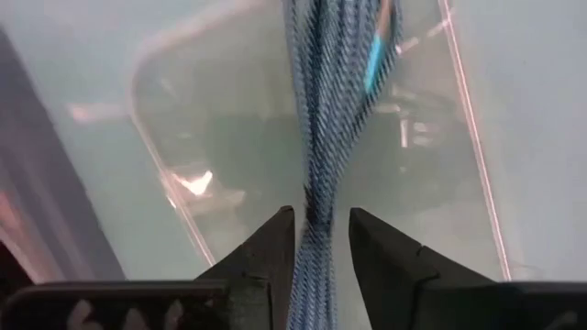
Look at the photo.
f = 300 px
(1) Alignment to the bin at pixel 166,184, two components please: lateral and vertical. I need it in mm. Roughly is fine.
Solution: 63 millimeters to the left, 7 millimeters up
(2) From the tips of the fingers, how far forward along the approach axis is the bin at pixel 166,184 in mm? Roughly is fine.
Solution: 15 millimeters
